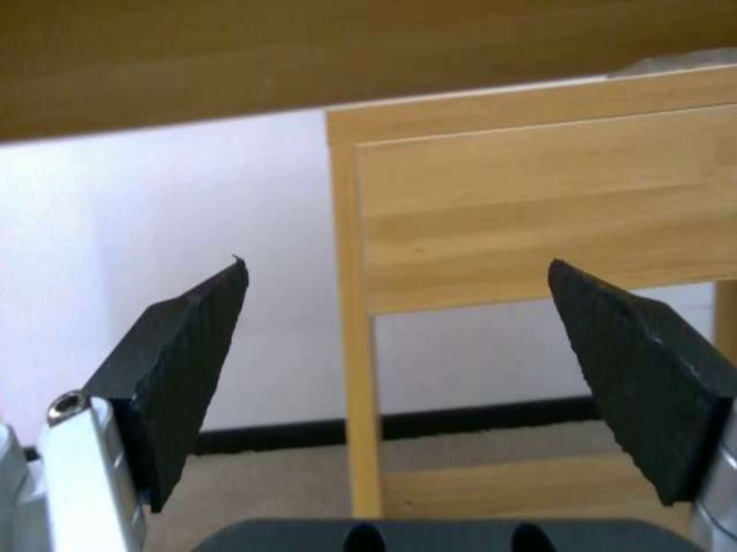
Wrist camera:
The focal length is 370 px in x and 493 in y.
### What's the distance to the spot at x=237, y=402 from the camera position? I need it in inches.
33.7 in

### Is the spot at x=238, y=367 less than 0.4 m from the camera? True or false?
false

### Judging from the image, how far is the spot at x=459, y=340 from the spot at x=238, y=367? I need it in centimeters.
49.7 cm

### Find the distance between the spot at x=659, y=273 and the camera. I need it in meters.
0.192 m

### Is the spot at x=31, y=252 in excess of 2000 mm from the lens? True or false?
false

